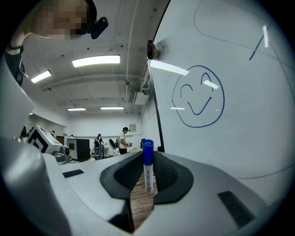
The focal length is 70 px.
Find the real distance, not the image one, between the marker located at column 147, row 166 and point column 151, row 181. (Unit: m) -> approx. 0.04 m
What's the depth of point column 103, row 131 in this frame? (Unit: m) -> approx. 3.96 m
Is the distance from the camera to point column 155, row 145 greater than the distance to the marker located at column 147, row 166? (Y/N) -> Y
